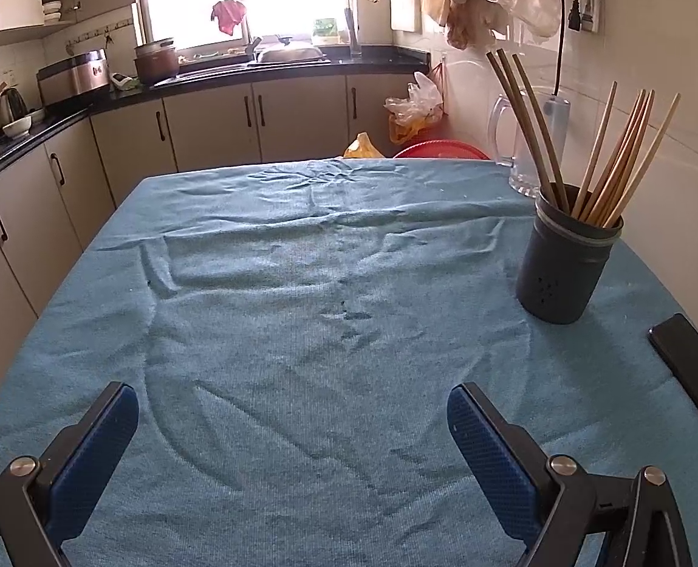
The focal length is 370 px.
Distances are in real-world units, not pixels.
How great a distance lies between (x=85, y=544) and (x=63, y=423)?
0.097 meters

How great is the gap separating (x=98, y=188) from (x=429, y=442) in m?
1.648

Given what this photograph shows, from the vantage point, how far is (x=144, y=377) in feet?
0.793

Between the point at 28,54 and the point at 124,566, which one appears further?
the point at 28,54

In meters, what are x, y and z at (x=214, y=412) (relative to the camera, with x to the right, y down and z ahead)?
(-0.087, 0.086, 0.225)

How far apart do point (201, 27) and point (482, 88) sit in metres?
1.534

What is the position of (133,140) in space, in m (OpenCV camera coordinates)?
(-0.887, -0.608, 1.295)

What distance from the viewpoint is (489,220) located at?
0.430 metres

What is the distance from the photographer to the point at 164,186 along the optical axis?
1.693 ft

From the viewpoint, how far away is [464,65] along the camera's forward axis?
100.6 centimetres

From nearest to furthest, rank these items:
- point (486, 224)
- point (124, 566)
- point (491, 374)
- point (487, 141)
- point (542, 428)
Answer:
point (124, 566) → point (542, 428) → point (491, 374) → point (486, 224) → point (487, 141)

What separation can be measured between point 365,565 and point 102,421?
15.3cm

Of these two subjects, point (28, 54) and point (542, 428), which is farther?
point (28, 54)

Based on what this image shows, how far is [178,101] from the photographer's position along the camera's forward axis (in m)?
1.243

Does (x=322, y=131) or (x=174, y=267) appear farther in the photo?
(x=322, y=131)

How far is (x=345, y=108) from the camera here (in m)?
1.372

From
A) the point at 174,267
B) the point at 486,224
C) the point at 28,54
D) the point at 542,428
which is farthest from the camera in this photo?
the point at 28,54

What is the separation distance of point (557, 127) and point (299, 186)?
386 mm

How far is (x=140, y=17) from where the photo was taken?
1.391 m

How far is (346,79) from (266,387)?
1364 millimetres

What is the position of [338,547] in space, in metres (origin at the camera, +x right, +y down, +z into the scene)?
(0.000, 0.138, 0.161)

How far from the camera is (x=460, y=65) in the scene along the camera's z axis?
3.394 feet

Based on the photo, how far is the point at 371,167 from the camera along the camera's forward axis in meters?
0.555
